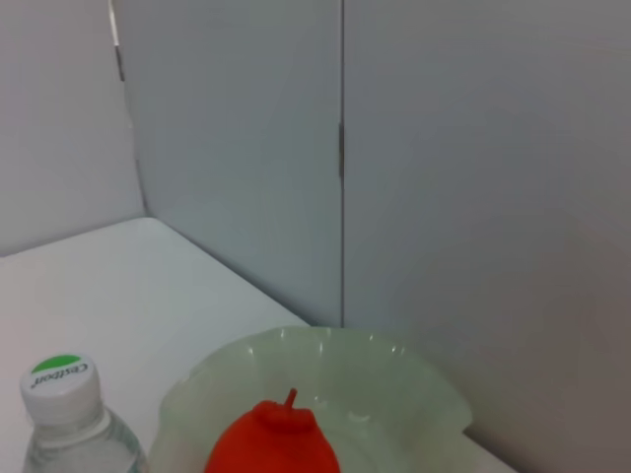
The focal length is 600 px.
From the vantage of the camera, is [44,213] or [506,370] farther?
[44,213]

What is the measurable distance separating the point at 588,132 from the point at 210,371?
0.307 metres

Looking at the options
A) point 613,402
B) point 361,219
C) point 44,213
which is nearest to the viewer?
point 613,402

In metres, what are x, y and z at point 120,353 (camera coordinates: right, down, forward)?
(-0.189, 0.109, 0.565)

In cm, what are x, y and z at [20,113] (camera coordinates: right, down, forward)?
(-35.5, -14.6, 70.9)

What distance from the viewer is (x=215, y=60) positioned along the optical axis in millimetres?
594

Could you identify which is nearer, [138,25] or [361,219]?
[361,219]

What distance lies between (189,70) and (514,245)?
408 mm

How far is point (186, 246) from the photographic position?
757 mm

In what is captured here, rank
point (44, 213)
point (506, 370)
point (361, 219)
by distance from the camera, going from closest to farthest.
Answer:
point (506, 370) < point (361, 219) < point (44, 213)

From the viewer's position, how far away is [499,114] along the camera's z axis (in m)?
0.368

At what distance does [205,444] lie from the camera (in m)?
0.423

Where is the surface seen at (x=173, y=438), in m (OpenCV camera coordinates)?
(-0.101, 0.136, 0.407)

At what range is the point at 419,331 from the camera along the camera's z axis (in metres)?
0.487

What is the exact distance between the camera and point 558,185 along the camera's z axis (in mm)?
352

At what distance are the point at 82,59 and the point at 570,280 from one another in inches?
24.51

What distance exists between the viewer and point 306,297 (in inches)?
23.87

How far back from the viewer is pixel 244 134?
0.598 metres

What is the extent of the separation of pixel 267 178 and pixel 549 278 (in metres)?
0.304

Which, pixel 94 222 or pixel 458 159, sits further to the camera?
pixel 94 222

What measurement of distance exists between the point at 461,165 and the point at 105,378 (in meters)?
0.360

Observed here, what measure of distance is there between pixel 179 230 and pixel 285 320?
25.7cm

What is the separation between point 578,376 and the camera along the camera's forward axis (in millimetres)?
383
